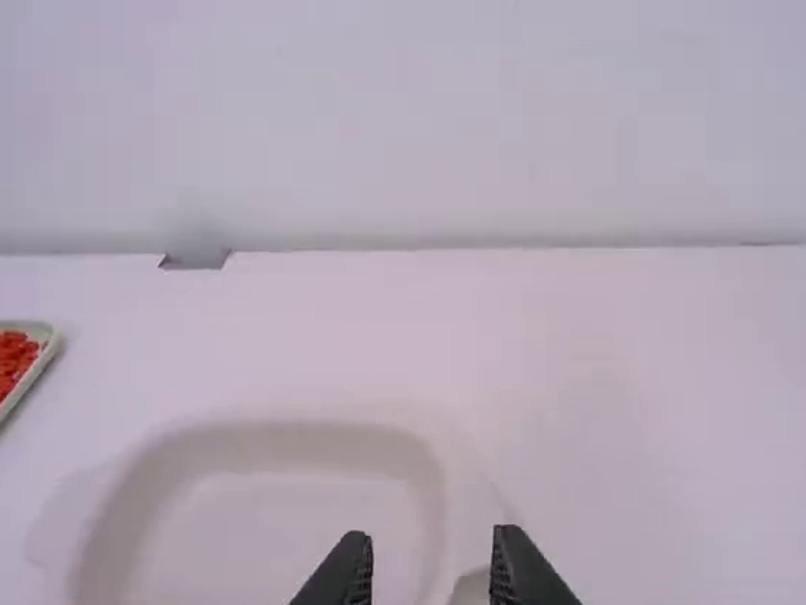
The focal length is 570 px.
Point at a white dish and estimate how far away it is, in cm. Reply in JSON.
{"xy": [243, 438], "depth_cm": 34.0}
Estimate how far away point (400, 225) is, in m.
0.567
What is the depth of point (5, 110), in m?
0.501
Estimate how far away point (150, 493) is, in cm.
32.2
